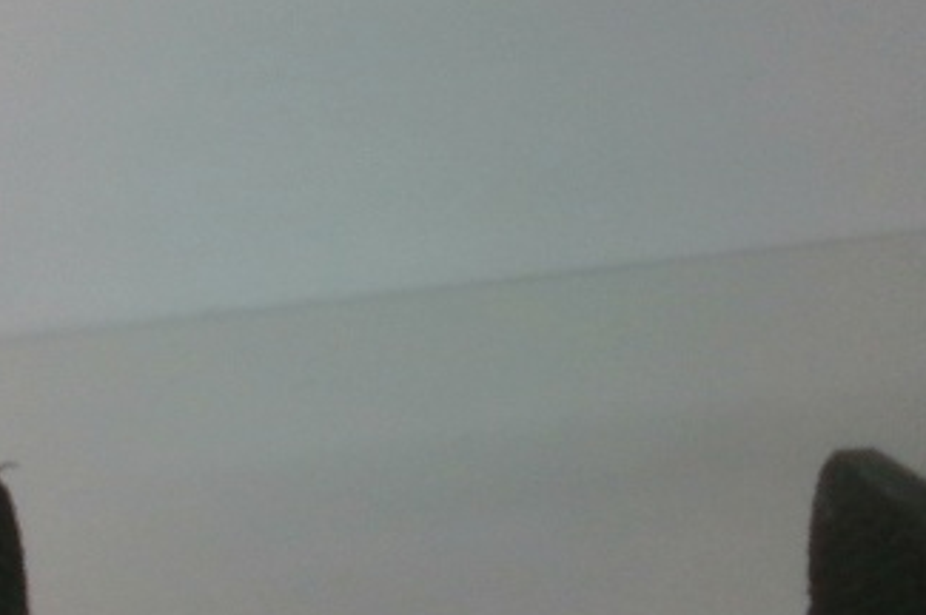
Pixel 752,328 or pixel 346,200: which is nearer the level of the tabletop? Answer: Pixel 752,328 is lower.
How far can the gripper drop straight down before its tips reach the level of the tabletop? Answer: The drop is 0.325 m.
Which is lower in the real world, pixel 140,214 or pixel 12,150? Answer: It's pixel 140,214.
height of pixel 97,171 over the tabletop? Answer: It's 0.094 m up.
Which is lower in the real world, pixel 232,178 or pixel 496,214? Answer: It's pixel 496,214.
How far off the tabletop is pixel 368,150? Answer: It's 0.087 m up.
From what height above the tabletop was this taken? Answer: It's 0.415 m up.
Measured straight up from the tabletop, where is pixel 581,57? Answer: Its height is 0.125 m.
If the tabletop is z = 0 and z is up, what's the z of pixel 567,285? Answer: Its height is 0.000 m.
